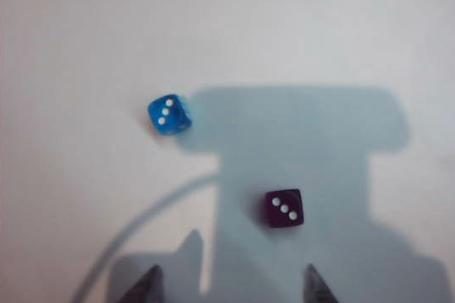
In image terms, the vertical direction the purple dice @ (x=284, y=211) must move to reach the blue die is up.
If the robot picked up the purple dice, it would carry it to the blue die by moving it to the left in the frame.
